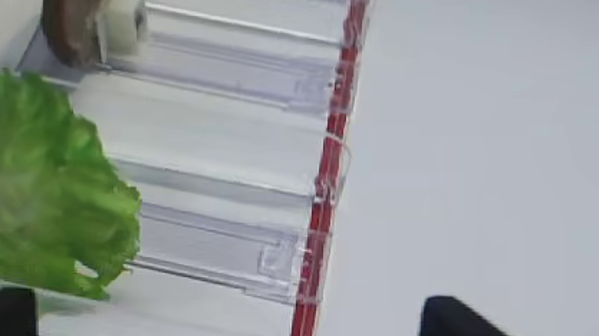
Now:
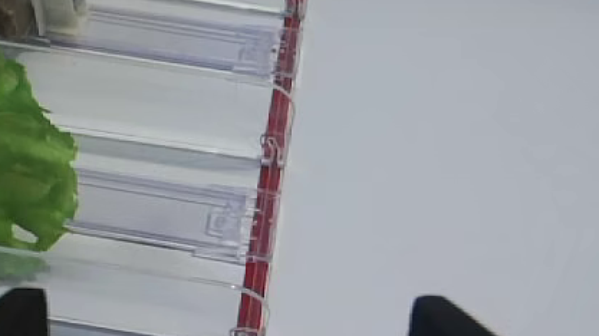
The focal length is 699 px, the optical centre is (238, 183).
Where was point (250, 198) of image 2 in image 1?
[301, 238]
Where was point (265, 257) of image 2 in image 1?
[314, 299]
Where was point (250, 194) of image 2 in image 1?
[301, 234]
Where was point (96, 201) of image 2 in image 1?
[155, 235]
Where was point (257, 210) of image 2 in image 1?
[308, 250]
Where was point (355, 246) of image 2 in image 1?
[403, 292]
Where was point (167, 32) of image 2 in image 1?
[225, 60]
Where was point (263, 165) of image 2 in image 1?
[315, 204]
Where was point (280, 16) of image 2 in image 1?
[338, 46]
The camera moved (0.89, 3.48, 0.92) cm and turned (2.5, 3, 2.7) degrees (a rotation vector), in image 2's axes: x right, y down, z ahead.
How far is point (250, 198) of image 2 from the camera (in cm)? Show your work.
In image 1: (301, 238)
Lens distortion: small
Corrected for the turn = (301, 238) rotated by (-2.5, -3, -2.7) degrees = (268, 266)
Shift in y = 266 − 198 = 68 px
Pixels from centre = 266 − 183 = 83 px
Depth = (focal length × move down − pixels from centre × move ahead) ÷ shift = (699 × 3.48 − 83 × 0.92) ÷ 68 = (2432.52 − 76.36) ÷ 68 = 2356.16 ÷ 68 = 34.6 cm
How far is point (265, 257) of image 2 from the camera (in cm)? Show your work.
In image 1: (314, 299)
Lens distortion: small
Corrected for the turn = (314, 299) rotated by (-2.5, -3, -2.7) degrees = (284, 327)
Shift in y = 327 − 257 = 70 px
Pixels from centre = 327 − 183 = 144 px
Depth = (focal length × move down − pixels from centre × move ahead) ÷ shift = (699 × 3.48 − 144 × 0.92) ÷ 70 = (2432.52 − 132.48) ÷ 70 = 2300.04 ÷ 70 = 32.9 cm
